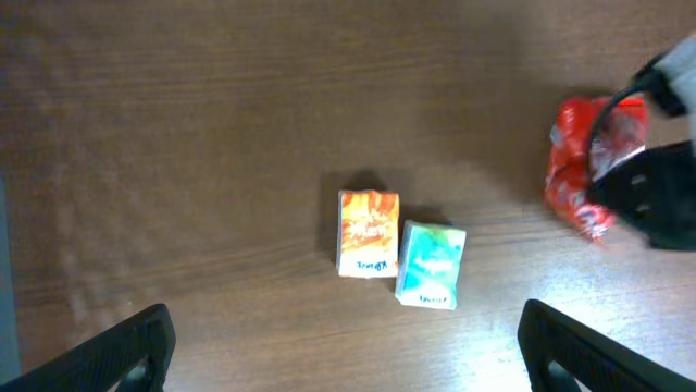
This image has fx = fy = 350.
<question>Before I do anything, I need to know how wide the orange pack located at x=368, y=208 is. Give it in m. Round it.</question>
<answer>0.05 metres</answer>
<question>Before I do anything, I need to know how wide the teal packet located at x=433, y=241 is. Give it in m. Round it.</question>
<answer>0.05 metres</answer>
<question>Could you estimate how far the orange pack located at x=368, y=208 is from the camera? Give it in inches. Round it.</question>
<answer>12 inches</answer>
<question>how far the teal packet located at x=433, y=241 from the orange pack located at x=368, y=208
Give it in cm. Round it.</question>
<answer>7 centimetres</answer>
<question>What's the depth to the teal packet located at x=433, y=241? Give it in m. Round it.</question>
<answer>0.31 metres</answer>
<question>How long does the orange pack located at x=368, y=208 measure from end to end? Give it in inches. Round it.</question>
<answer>3 inches</answer>
